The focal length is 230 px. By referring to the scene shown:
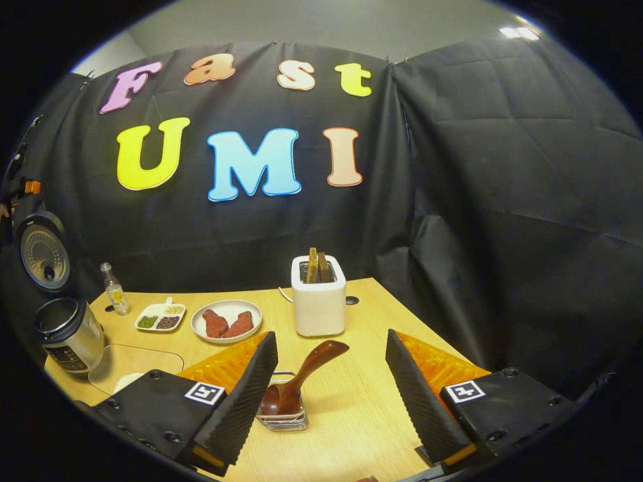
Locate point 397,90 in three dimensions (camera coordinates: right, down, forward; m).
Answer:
(0.399, -0.918, 0.887)

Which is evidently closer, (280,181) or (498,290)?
(498,290)

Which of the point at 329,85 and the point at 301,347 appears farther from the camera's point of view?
the point at 329,85

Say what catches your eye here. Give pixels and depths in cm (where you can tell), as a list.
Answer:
- wooden table [356,412]
- small bottle [114,288]
- wooden spoon [303,375]
- rice cooker [68,334]
- clear container [127,372]
- divided dish [161,316]: 51.7 cm

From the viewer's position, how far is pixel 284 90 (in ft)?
2.55

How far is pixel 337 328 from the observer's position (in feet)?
1.62

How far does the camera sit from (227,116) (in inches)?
28.49

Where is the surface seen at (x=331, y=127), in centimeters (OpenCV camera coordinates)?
(4.1, -57.9, 88.2)

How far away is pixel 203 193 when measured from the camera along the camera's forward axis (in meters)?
0.76

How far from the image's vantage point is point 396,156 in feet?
3.07

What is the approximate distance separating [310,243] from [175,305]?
0.61m

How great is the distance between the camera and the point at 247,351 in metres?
0.11

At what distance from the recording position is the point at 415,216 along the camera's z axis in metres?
0.97

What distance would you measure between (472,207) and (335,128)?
0.69 meters

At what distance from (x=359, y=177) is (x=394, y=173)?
0.544 feet

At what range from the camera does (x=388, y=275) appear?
102.7cm

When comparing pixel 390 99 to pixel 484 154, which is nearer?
pixel 484 154

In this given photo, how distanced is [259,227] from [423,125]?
88.4 centimetres
